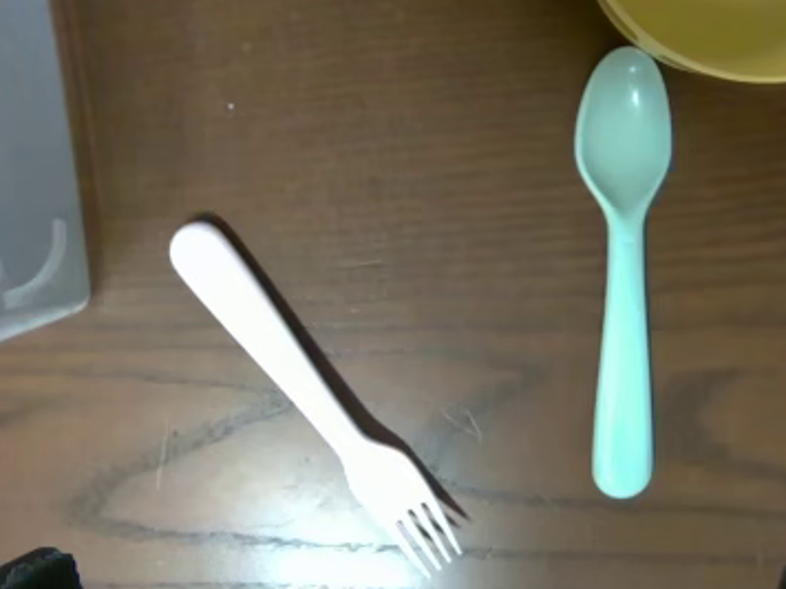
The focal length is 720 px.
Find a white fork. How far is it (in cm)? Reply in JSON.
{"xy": [389, 486], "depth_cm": 27.9}
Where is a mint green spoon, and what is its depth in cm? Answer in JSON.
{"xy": [625, 115], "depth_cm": 24.5}
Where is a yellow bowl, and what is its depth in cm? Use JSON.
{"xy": [762, 23], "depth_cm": 23.9}
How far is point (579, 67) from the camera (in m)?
0.252
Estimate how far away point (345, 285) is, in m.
0.270
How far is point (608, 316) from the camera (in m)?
0.262
